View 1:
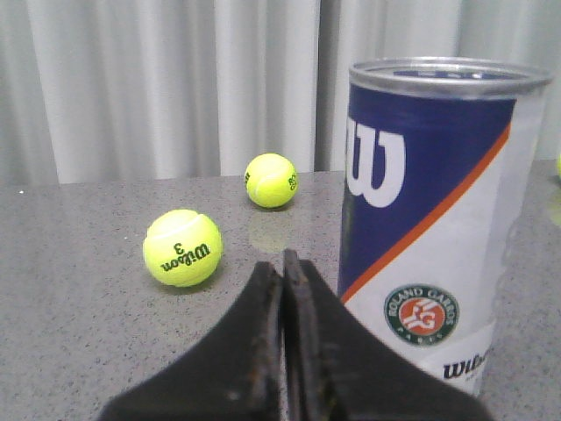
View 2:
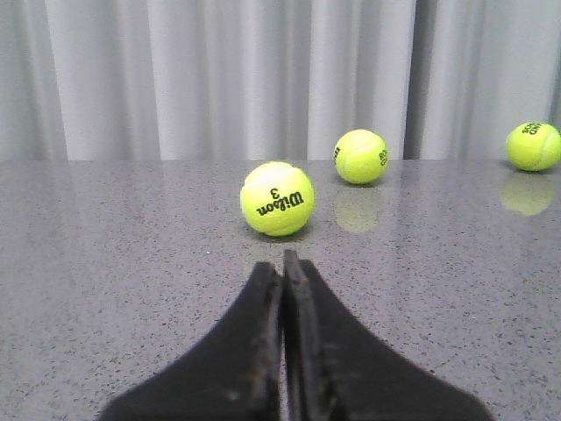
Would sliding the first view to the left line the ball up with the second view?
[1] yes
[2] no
[2]
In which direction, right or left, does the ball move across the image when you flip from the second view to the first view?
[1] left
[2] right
[1]
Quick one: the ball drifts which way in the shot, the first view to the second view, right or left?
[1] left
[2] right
[2]
